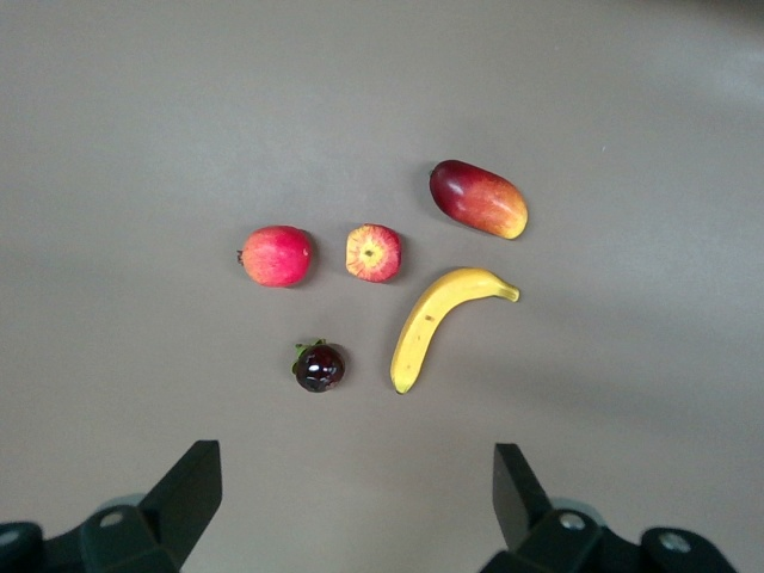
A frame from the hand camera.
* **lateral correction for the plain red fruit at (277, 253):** left
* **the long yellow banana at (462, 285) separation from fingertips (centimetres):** 40
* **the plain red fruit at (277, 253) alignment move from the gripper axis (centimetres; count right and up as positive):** -11, 7
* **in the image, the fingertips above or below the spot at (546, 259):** below
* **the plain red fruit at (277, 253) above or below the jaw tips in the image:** above
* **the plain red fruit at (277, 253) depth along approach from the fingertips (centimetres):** 37
